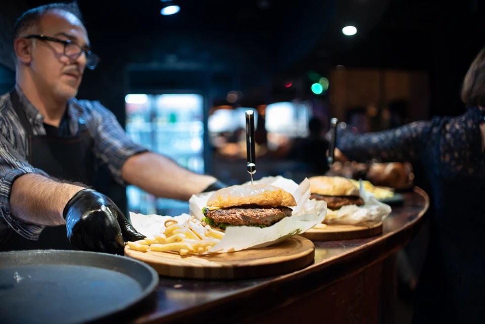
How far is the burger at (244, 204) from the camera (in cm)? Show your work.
Opposite edges: (203, 208), (296, 203)
True size ≈ 12.6 cm
Size in the image = √((296 − 203)² + (208 − 203)²) = 93 px
Focal length ≈ 440 px
Depth = focal length × true size ÷ size in the image = 440 × 12.6 ÷ 93 = 59.6 cm
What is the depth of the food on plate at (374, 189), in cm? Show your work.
Opposite edges: (349, 180), (394, 195)
True size ≈ 12.3 cm
Size in the image = √((394 − 349)² + (195 − 180)²) = 47 px
Depth = focal length × true size ÷ size in the image = 440 × 12.3 ÷ 47 = 115.1 cm
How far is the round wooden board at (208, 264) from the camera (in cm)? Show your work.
Opposite edges: (125, 255), (314, 245)
True size ≈ 20.4 cm
Size in the image = √((314 − 125)² + (255 − 245)²) = 189 px
Depth = focal length × true size ÷ size in the image = 440 × 20.4 ÷ 189 = 47.5 cm
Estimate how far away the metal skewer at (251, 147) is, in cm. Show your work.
Opposite edges: (250, 110), (252, 183)
True size ≈ 10.6 cm
Size in the image = √((252 − 250)² + (183 − 110)²) = 73 px
Depth = focal length × true size ÷ size in the image = 440 × 10.6 ÷ 73 = 63.9 cm
